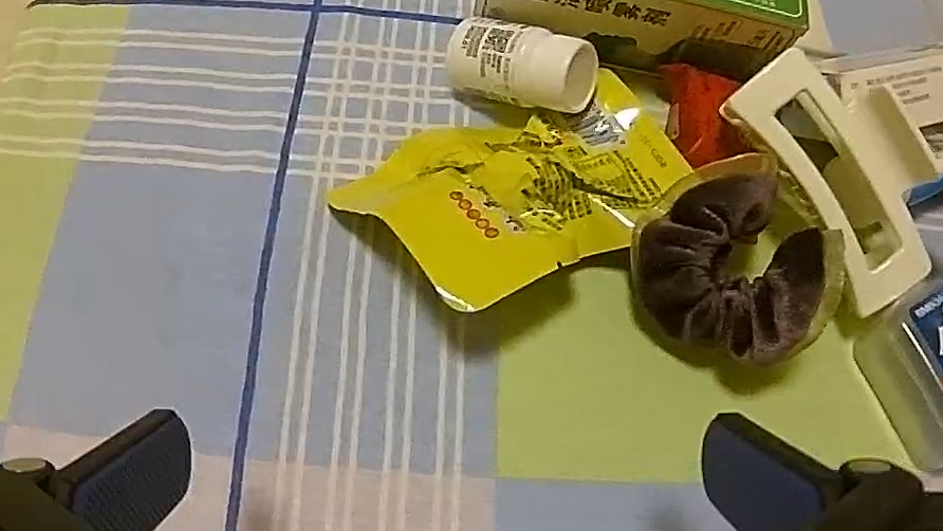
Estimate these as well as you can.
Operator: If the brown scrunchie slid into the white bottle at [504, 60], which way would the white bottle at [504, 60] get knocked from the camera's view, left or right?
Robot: left
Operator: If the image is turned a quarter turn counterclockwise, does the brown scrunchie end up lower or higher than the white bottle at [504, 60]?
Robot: higher
